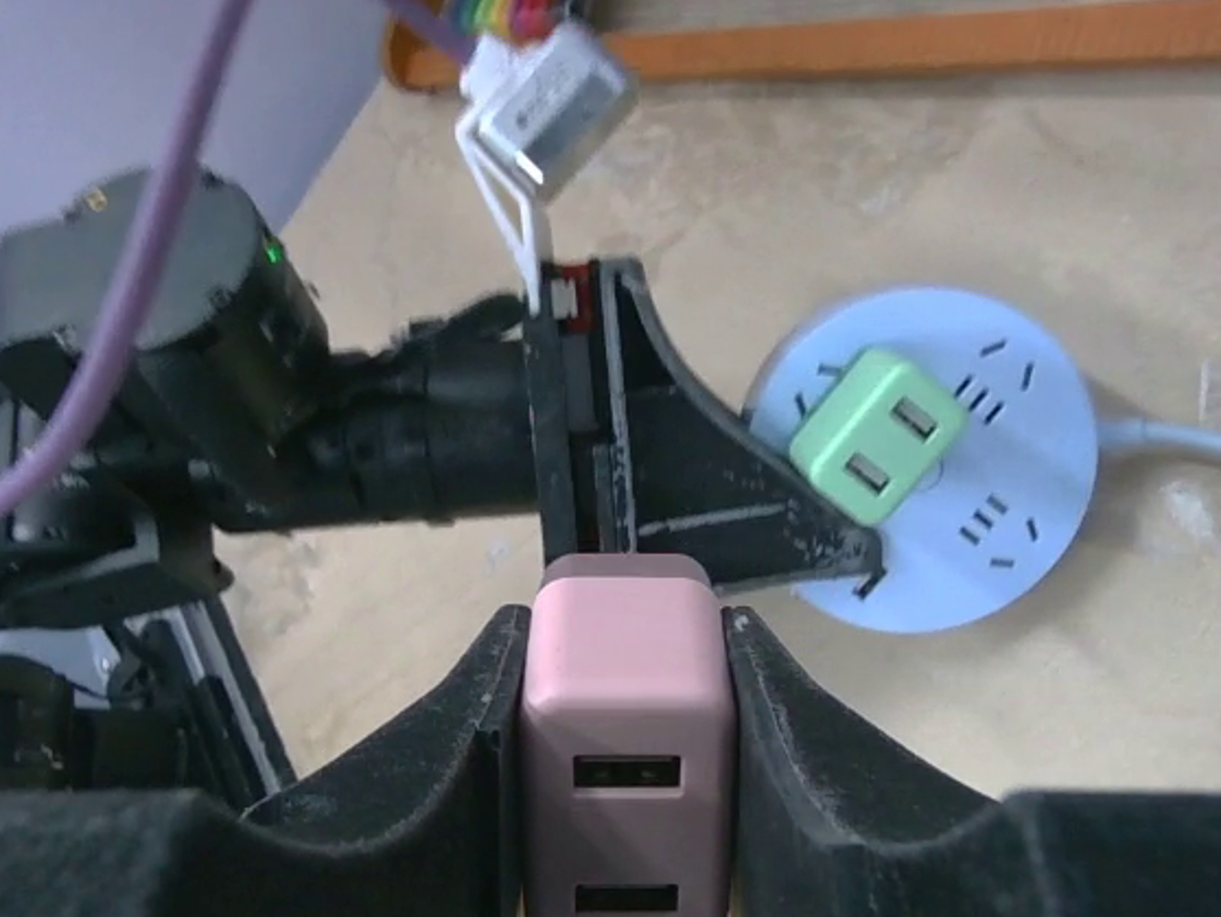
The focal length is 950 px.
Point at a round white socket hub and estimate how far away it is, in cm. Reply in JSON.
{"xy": [981, 530], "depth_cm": 29.0}
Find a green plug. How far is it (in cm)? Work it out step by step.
Pixel: (878, 432)
Edges: (824, 496), (927, 374)
Apparent size = √((927 - 824)² + (496 - 374)²) = 160 px
Physical size ≈ 4.0 cm
Depth = focal length × physical size / apparent size = 950 × 4.0 / 160 = 23.8 cm
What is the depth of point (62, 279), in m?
0.22
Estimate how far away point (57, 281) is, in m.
0.22
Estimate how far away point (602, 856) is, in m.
0.11
